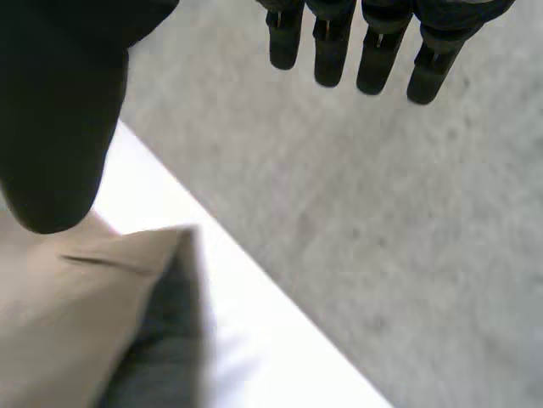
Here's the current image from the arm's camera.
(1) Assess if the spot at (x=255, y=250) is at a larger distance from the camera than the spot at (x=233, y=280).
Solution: yes
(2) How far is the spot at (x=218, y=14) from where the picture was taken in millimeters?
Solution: 688
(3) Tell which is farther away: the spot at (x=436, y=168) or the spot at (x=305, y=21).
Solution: spot at (x=305, y=21)
